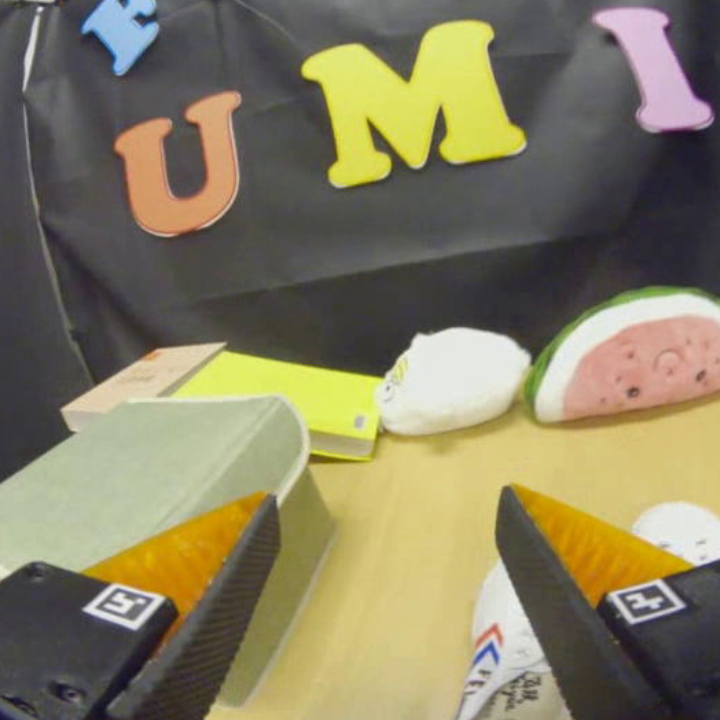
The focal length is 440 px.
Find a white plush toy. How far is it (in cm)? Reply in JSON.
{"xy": [452, 381], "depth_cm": 48.7}
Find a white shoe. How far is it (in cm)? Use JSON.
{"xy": [684, 528], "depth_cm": 21.9}
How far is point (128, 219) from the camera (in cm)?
80.6
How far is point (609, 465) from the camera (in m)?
0.387
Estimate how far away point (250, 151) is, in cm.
73.2
